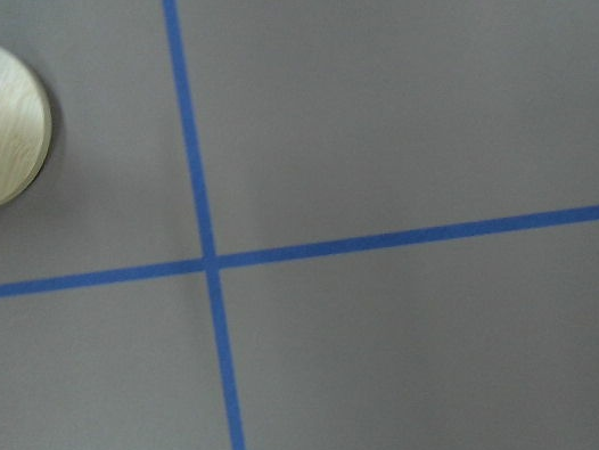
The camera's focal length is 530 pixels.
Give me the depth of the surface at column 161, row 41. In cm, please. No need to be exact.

38 cm

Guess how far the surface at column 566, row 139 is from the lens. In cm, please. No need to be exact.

36 cm

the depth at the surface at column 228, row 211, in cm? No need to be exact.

38 cm

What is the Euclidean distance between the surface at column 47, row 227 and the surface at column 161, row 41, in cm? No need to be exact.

16 cm

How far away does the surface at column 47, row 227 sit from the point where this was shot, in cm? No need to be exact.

39 cm

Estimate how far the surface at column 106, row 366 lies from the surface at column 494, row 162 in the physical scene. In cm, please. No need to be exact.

31 cm

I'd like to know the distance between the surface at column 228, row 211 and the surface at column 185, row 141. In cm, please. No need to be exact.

6 cm

